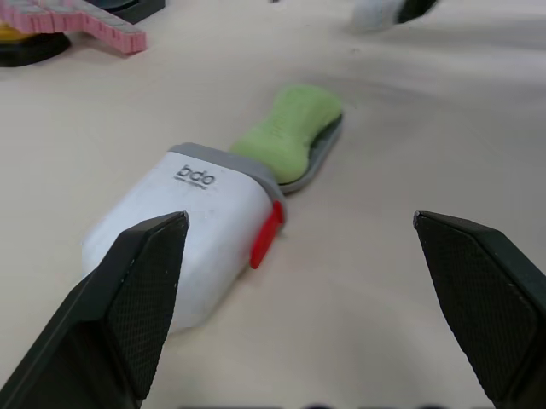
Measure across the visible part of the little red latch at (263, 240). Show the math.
True span ≈ 3.2 cm
Opposite edges: (251, 266), (281, 206)
Span in the image = √((281 − 251)² + (266 − 206)²) = 67 px
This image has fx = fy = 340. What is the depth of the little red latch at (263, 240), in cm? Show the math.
Distance from the camera = focal length × true span ÷ span in the image = 340 × 3.2 ÷ 67 = 16.2 cm
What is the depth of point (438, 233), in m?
0.091
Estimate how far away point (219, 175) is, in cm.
15.6
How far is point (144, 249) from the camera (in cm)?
7.2
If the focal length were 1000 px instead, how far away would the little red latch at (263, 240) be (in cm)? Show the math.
Distance from the camera = focal length × true span ÷ span in the image = 1000 × 3.2 ÷ 67 = 47.8 cm
